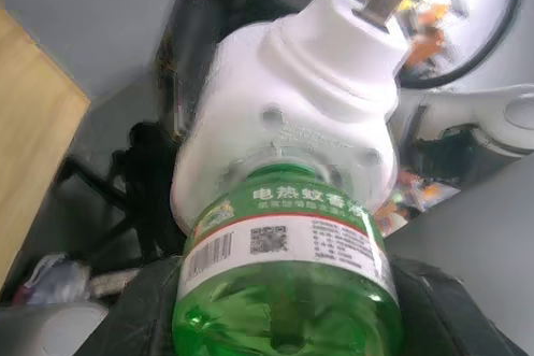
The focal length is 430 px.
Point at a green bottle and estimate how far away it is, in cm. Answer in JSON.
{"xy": [287, 287], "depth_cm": 6.7}
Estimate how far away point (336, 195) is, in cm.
8.1
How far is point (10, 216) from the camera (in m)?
0.350
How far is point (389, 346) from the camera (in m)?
0.074
